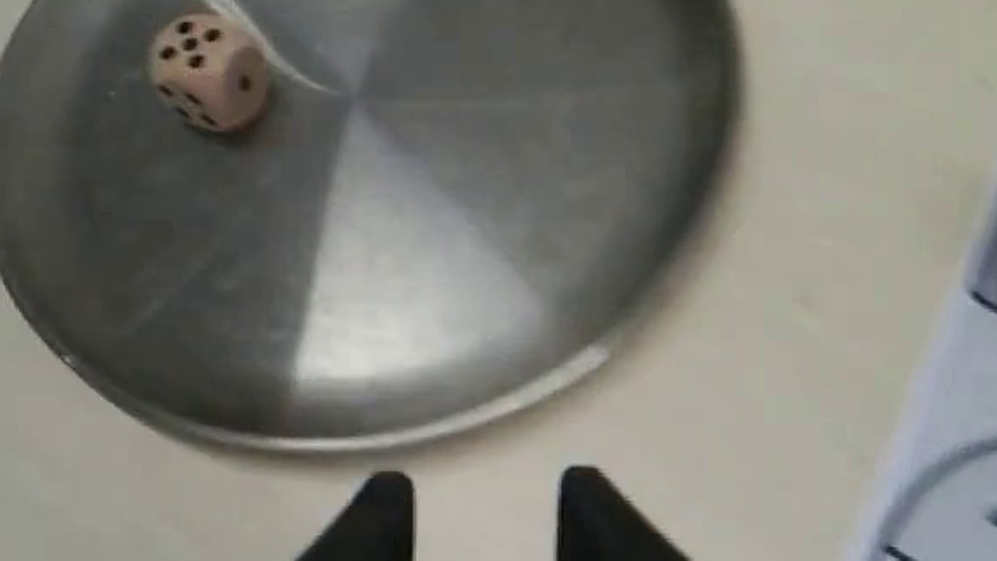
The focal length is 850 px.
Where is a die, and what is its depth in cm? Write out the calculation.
Location: (209, 69)
Edge pixels: (165, 26), (257, 117)
Span in the image = sqrt((257 - 165)^2 + (117 - 26)^2) = 129 px
Real span ≈ 4.3 cm
Distance = focal length * real span / span in the image = 850 * 4.3 / 129 = 28.3 cm
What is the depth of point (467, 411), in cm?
24.2
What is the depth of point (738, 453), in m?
0.24
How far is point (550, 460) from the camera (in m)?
0.24
